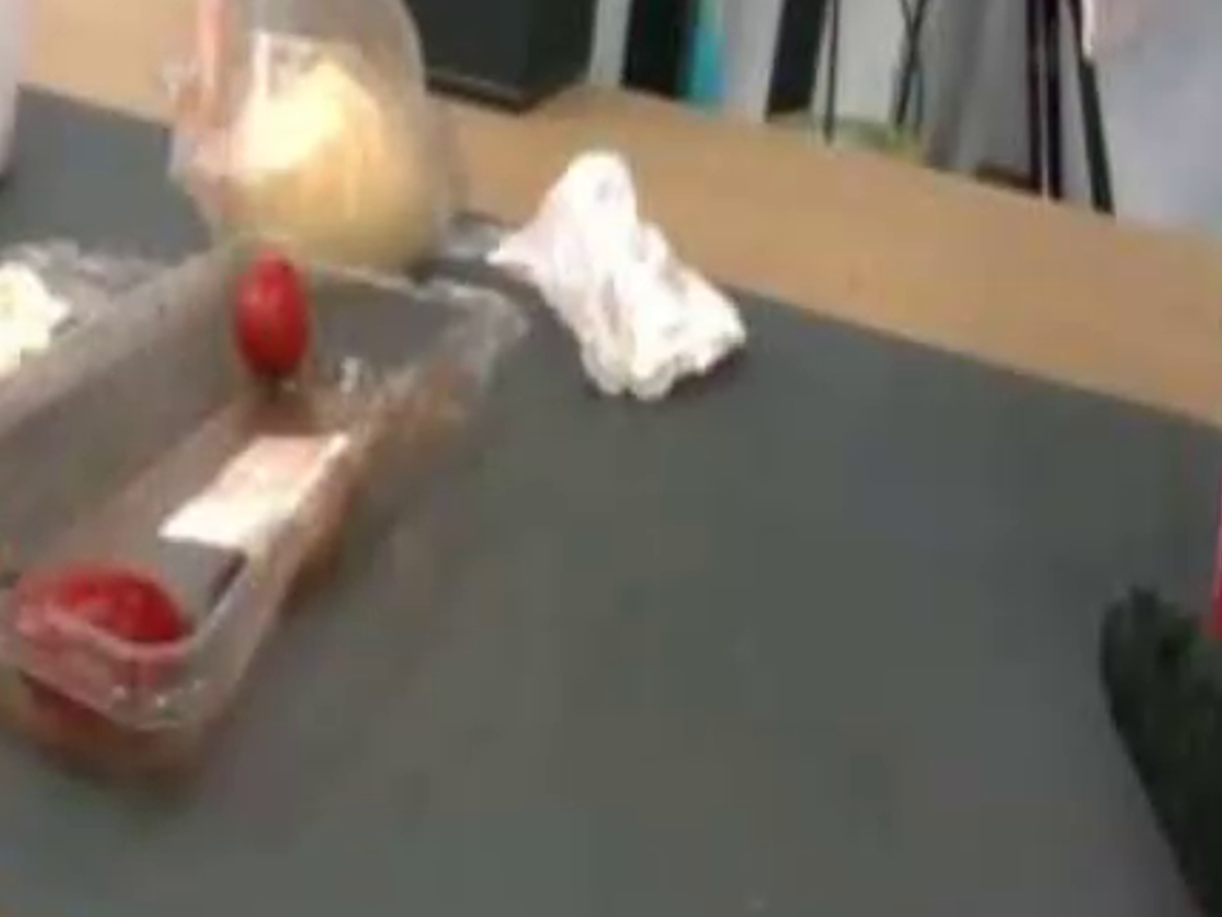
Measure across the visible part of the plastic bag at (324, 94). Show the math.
Real span ≈ 9.4 cm
Opposite edges: (190, 62), (443, 123)
Span in the image = √((443 - 190)² + (123 - 62)²) = 260 px
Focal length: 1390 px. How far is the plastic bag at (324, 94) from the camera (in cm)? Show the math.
Depth = focal length × real span / span in the image = 1390 × 9.4 / 260 = 50.3 cm
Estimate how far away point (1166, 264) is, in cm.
68.0
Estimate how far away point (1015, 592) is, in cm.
40.4
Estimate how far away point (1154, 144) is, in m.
2.88
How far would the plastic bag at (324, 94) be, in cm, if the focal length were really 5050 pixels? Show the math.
Depth = focal length × real span / span in the image = 5050 × 9.4 / 260 = 182.6 cm
